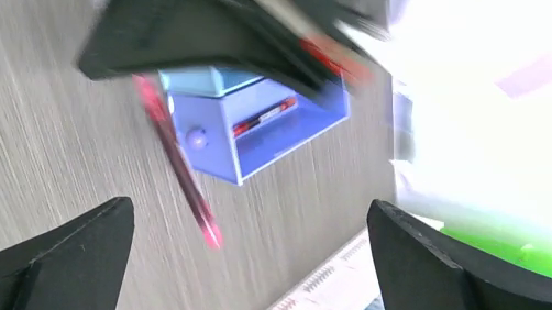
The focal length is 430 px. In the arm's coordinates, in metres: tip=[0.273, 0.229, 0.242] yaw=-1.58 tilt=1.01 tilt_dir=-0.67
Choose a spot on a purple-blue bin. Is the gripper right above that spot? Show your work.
Purple-blue bin: pixel (217, 140)
Going straight down, the gripper lands at: (32, 146)
Error right in the picture: about 0.121 m
Error up in the picture: about 0.002 m
Picture right, in the arm's axes = (cos(yaw), sin(yaw)) = (cos(-1.58), sin(-1.58)) = (-0.009, -1.000)
Picture up, in the arm's axes = (-sin(yaw), cos(yaw)) = (1.000, -0.009)
Move = error right * picture right + error up * picture up = 0.121 * (-0.009, -1.000) + 0.002 * (1.000, -0.009) = (0.001, -0.121) m
New position = tip + move = (0.273, 0.229) + (0.001, -0.121) = (0.274, 0.108) m
Distance to move = sqrt(0.001^2 + (-0.121)^2) = 0.121 m
Lined up (within 0.02 m)? 0.121 >= 0.02, so no
